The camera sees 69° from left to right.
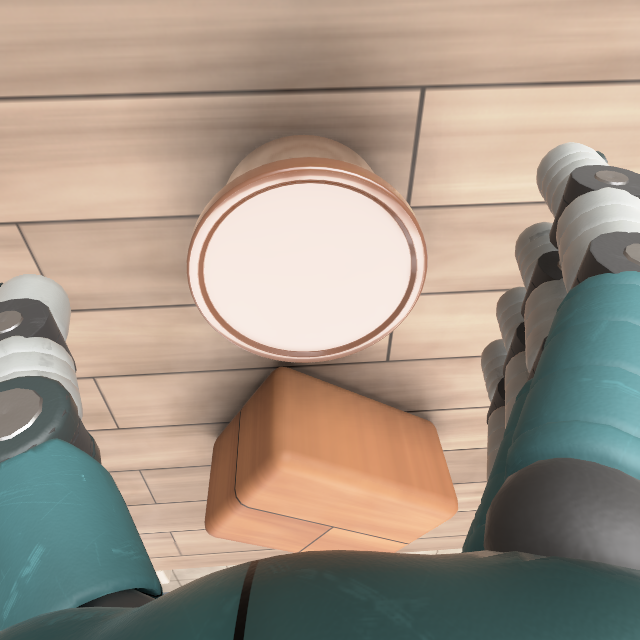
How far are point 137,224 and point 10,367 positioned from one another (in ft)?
0.520

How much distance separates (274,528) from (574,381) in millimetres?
298

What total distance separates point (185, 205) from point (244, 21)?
3.52 inches

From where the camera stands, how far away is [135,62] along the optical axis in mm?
196

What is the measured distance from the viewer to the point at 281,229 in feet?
0.616

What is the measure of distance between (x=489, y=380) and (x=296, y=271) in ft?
0.297

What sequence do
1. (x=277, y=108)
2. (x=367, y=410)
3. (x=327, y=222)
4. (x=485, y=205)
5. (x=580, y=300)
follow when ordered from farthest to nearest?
(x=367, y=410) > (x=485, y=205) > (x=277, y=108) > (x=327, y=222) > (x=580, y=300)

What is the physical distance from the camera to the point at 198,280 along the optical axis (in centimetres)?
19.9

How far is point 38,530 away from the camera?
0.241 feet

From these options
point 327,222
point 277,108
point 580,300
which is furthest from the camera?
point 277,108

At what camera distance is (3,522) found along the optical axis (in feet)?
0.246

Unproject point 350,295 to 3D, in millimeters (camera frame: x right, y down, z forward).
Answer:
(14, -11, 213)

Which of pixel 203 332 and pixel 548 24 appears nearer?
pixel 548 24

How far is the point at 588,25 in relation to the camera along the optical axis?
0.198 m

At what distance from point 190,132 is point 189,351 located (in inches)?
5.73

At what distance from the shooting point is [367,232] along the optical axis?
191 mm

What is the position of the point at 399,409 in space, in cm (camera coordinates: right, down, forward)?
(6.3, 7.1, 36.9)

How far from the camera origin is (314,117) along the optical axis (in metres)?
0.216

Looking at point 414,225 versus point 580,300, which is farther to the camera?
point 414,225

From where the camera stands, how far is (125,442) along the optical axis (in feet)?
1.225

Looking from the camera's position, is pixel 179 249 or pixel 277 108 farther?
pixel 179 249

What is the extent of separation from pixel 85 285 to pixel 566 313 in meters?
0.264

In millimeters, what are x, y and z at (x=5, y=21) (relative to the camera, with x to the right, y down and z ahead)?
(-123, -117, 184)
